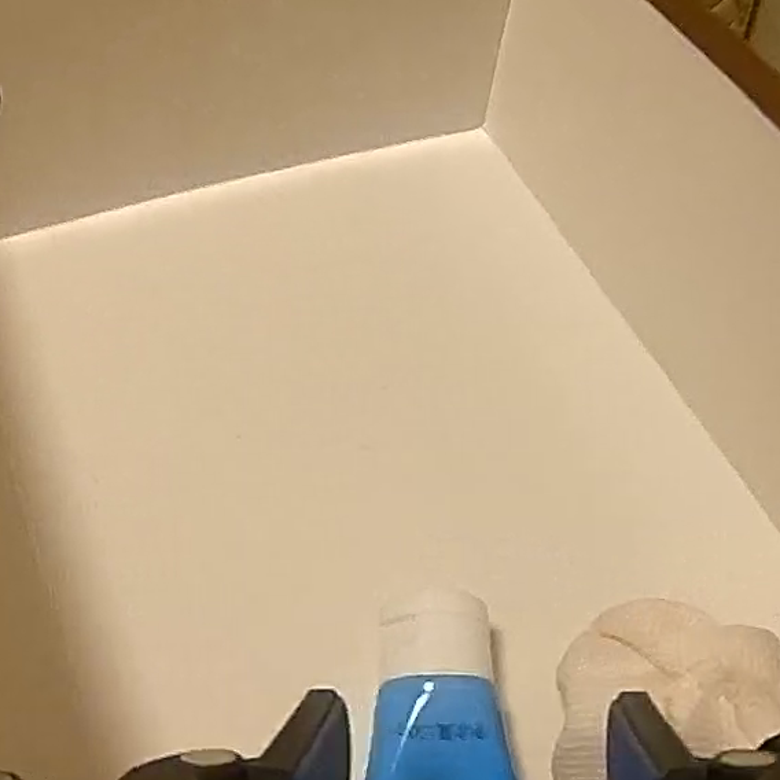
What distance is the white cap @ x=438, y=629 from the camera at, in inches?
Approximately 9.9 inches.

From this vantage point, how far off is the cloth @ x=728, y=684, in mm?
Approximately 228 millimeters.

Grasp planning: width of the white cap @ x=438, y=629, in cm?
Approximately 2.7 centimeters.

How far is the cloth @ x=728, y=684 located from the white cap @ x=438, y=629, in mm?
Approximately 72 millimeters.

